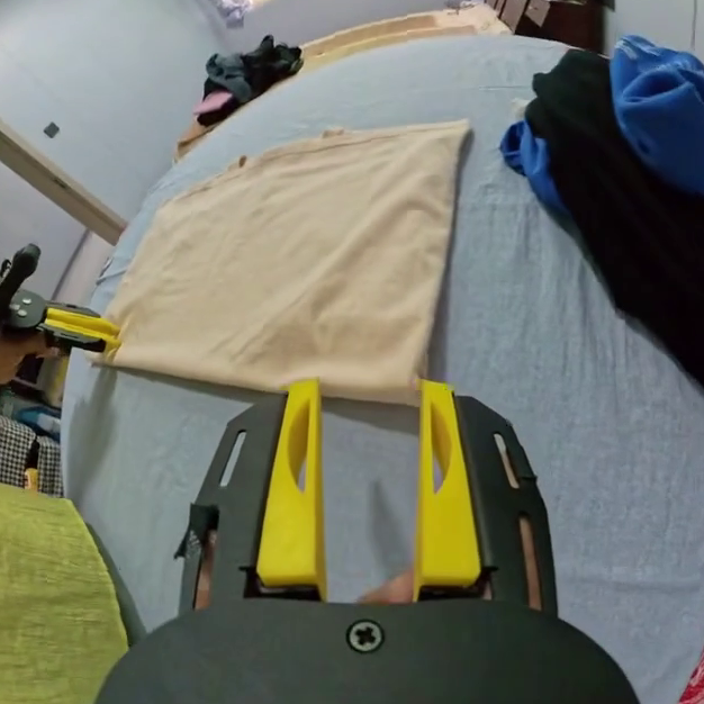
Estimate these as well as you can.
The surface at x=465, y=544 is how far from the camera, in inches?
From where the picture was taken, the surface at x=465, y=544 is about 2.3 in away.
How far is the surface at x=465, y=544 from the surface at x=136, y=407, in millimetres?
Measured point to point, the surface at x=465, y=544 and the surface at x=136, y=407 are 423 mm apart.
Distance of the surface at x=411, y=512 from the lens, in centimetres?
The camera sees the surface at x=411, y=512 at a depth of 18.8 cm.
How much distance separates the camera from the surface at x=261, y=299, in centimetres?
In camera coordinates, the surface at x=261, y=299 has a depth of 32.6 cm.
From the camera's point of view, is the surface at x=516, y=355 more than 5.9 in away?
Yes
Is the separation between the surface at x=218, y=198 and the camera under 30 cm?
No
